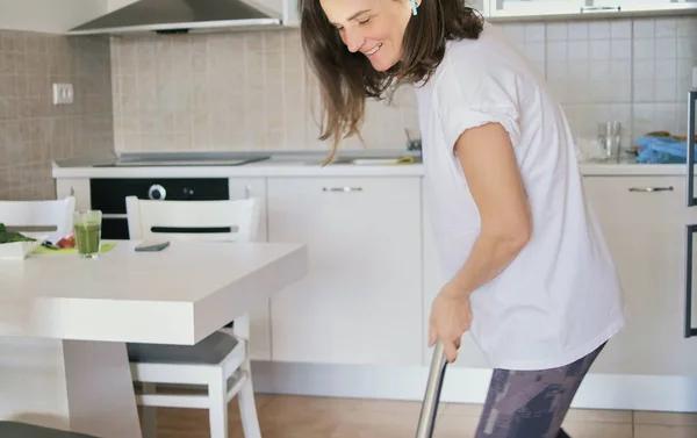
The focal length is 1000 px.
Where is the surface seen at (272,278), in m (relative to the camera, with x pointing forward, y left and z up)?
(2.33, 0.18, -0.14)

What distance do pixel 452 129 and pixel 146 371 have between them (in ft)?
4.46

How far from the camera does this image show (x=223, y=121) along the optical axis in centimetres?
432

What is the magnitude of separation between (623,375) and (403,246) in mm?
911

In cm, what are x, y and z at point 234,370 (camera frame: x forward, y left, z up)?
(263, 30, -40)

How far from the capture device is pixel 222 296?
2035mm

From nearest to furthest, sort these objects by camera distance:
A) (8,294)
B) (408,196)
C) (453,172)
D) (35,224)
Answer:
(453,172)
(8,294)
(35,224)
(408,196)

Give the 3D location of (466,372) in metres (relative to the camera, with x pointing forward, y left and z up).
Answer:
(3.69, -0.44, -0.57)

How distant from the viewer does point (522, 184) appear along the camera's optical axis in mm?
1523

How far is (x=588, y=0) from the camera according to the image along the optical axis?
362cm

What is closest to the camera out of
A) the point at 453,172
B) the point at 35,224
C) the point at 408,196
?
the point at 453,172

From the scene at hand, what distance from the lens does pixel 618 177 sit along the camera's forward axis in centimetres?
344

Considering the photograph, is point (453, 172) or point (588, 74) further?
point (588, 74)

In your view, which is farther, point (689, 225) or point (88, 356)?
point (689, 225)

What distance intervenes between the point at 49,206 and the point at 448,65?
6.03 ft

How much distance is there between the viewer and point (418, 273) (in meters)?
3.63

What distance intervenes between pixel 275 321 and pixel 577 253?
7.67 feet

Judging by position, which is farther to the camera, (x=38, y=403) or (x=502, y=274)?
(x=38, y=403)

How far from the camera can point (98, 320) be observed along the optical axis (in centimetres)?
193

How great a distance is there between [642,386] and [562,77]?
4.03 ft

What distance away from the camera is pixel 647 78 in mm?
3889

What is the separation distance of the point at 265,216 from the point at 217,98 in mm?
811

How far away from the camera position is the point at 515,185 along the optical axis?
1438mm
